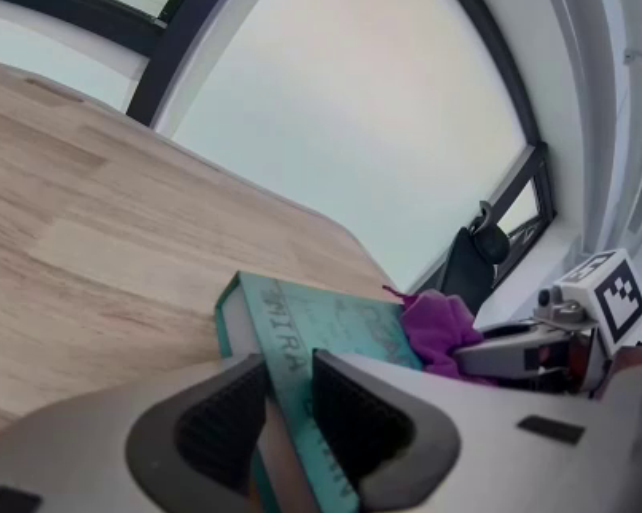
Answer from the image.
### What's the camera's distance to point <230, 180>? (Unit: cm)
The camera is 34.9 cm from point <230, 180>.

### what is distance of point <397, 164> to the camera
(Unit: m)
It's about 0.904 m away.

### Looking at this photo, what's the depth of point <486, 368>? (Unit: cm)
Close to 17.8 cm.

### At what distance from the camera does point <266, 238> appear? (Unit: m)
Around 0.278 m.

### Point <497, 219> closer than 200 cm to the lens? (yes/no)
yes

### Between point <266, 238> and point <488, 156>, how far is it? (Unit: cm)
My estimate is 123.8 cm.

